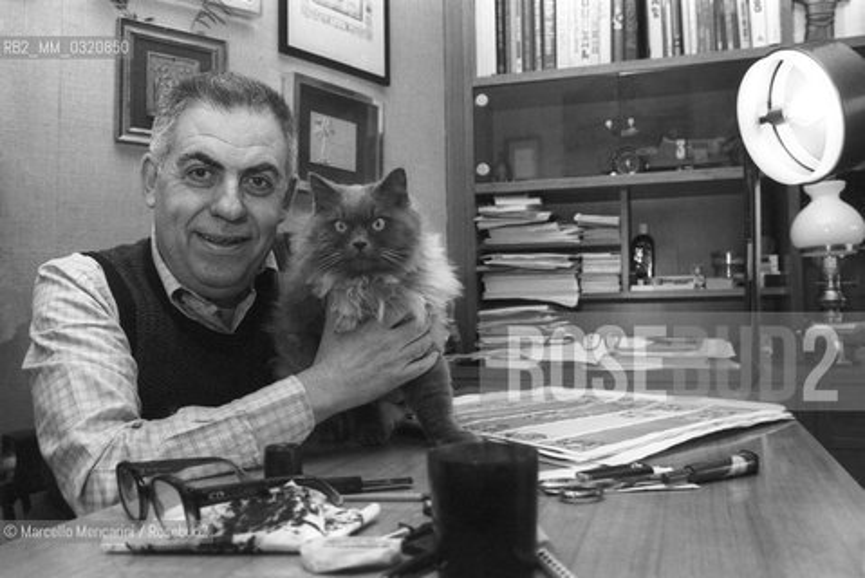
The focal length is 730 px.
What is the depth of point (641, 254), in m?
2.68
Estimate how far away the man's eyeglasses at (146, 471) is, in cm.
71.4
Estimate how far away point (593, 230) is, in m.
2.56
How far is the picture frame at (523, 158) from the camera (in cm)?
278.9
